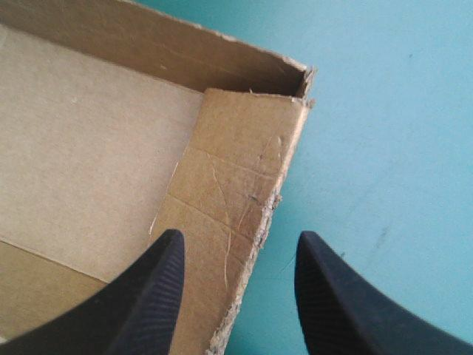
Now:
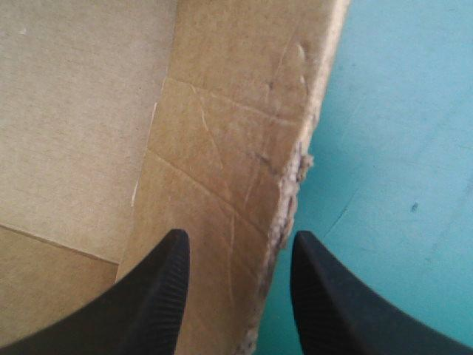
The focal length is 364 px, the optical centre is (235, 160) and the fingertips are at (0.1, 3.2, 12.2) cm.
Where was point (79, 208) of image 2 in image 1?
[93, 238]
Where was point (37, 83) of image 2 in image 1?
[78, 139]
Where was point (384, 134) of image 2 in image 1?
[325, 202]
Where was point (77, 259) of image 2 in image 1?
[86, 280]
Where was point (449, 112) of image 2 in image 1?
[366, 190]
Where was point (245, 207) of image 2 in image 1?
[239, 226]
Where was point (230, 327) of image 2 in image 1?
[224, 298]
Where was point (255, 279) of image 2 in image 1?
[243, 265]
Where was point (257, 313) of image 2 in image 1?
[243, 286]
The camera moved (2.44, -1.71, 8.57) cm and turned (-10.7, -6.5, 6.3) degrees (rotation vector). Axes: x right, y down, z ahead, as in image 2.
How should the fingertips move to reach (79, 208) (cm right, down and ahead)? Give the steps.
In image 1: (93, 238)
Lens distortion: small
With the camera's turn undone = (93, 238) rotated by (10.7, 6.5, -6.3) degrees = (147, 179)
Shift in x = 147 - 79 = 68 px
Pixels from centre = 147 - 235 = -88 px
Depth = (focal length * move right - pixels from centre * move ahead) / shift = (364 * 2.44 - (-88) * 8.57) / 68 = (888.16 - (-754.16)) / 68 = 1642.32 / 68 = 24.2 cm
Right of the camera = (x - centre x) * depth / focal length = (79 - 235) * 24.2 / 364 = -10.4 cm
Down from the camera = (y - centre y) * depth / focal length = (208 - 160) * 24.2 / 364 = 3.2 cm
Offset = (right, down, depth) - fingertips = (-10.4, 3.2, 24.2) - (0.1, 3.2, 12.2) = (-10.5, 0.0, 12.0) cm
Is that point where the fingertips would close? no
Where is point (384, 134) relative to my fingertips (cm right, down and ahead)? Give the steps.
In image 1: (325, 202)
Lens distortion: small
With the camera's turn undone = (325, 202) rotated by (10.7, 6.5, -6.3) degrees = (371, 121)
Shift in x = 371 - 384 = -13 px
Pixels from centre = 371 - 235 = 136 px
Depth = (focal length * move right - pixels from centre * move ahead) / shift = (364 * 2.44 - 136 * 8.57) / (-13) = (888.16 - 1165.52) / (-13) = -277.36 / (-13) = 21.3 cm
Right of the camera = (x - centre x) * depth / focal length = (384 - 235) * 21.3 / 364 = 8.7 cm
Down from the camera = (y - centre y) * depth / focal length = (134 - 160) * 21.3 / 364 = -1.5 cm
Offset = (right, down, depth) - fingertips = (8.7, -1.5, 21.3) - (0.1, 3.2, 12.2) = (8.6, -4.7, 9.1) cm
Is that point where the fingertips would close? no
